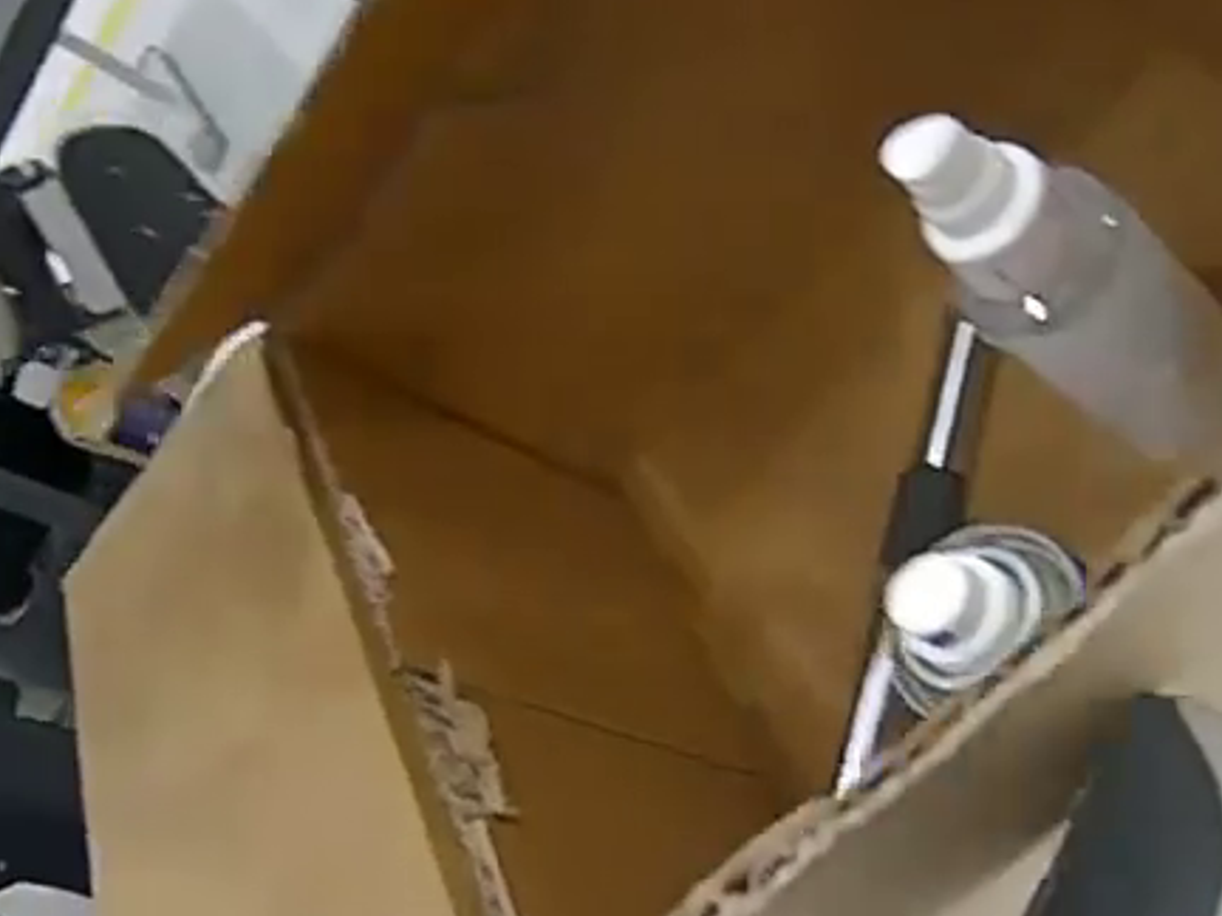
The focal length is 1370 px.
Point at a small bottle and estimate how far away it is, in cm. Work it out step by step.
Location: (1045, 253)
Edge pixels: (1001, 347), (1133, 215)
Span in the image = √((1133 − 1001)² + (347 − 215)²) = 187 px
Actual span ≈ 3.8 cm
Distance from the camera = focal length × actual span / span in the image = 1370 × 3.8 / 187 = 27.8 cm
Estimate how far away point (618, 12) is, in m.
0.383
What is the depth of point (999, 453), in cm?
39.2
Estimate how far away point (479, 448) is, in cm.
45.4
